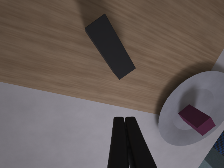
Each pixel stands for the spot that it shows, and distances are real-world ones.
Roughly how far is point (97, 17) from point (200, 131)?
1.069ft

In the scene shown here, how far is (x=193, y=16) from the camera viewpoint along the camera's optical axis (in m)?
0.22

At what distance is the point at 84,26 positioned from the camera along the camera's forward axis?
0.619 feet

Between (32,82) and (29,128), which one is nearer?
(32,82)

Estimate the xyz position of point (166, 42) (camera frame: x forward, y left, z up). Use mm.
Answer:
(228, -113, 86)

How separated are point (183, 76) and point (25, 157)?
416mm

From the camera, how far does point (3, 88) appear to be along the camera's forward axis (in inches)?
7.69

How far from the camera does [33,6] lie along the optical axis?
6.55 inches

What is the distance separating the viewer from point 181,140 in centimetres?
32.6

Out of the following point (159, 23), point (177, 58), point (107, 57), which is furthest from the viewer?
point (177, 58)

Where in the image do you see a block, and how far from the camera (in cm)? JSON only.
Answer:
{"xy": [109, 46], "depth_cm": 15.9}

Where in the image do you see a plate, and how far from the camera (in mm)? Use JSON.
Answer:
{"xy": [197, 96], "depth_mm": 292}

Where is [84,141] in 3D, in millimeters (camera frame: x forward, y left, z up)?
(271, 67, -141)

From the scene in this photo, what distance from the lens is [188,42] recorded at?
0.783 feet

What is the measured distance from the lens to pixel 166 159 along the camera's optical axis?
1.197 feet

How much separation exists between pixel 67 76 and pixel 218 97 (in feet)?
1.29

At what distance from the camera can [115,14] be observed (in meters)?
0.19

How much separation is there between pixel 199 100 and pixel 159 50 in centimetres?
19.0

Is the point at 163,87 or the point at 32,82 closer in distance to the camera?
the point at 32,82
